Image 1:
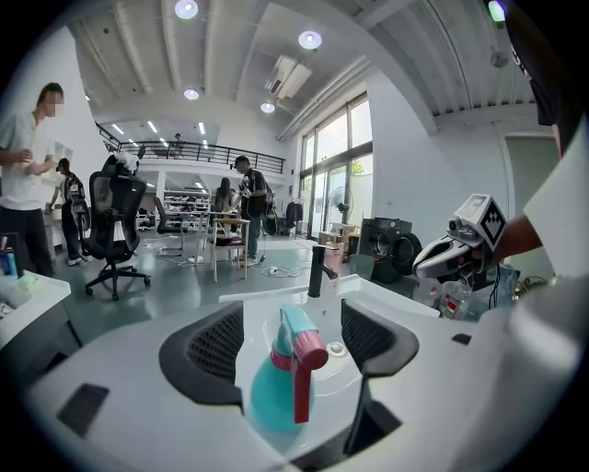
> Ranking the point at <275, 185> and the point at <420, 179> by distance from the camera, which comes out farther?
The point at <275, 185>, it's more distant.
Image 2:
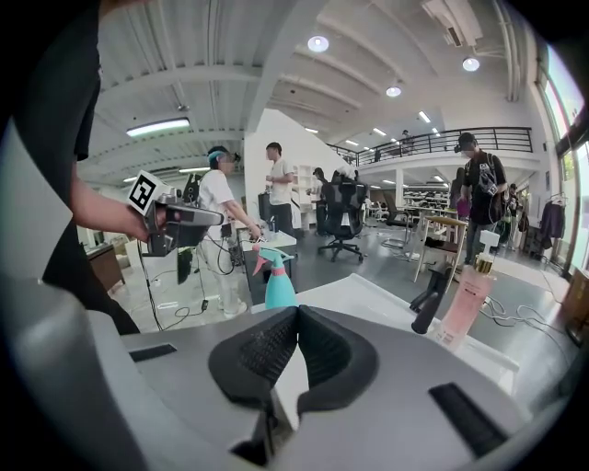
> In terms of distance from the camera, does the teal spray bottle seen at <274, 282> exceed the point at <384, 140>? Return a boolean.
false
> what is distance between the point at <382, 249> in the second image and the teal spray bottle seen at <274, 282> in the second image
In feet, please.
Somewhere around 8.4 feet.
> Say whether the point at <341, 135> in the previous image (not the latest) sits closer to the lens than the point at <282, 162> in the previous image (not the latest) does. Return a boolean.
true
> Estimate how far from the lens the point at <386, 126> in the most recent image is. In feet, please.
Approximately 18.0 feet.
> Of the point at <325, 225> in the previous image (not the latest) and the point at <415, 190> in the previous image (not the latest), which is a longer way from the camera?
That would be the point at <325, 225> in the previous image (not the latest).
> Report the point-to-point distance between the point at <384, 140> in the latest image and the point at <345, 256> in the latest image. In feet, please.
About 30.4 feet.
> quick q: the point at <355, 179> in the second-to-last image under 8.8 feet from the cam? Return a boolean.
false
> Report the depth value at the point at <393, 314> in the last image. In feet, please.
Its depth is about 1.1 feet.
